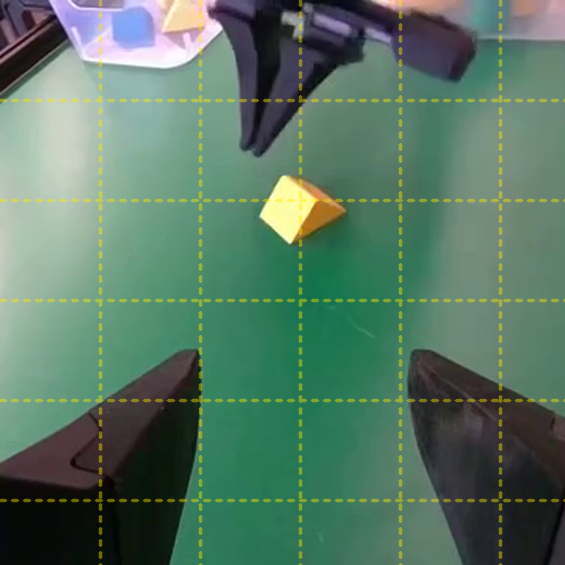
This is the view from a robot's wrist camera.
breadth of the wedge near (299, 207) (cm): 3.3
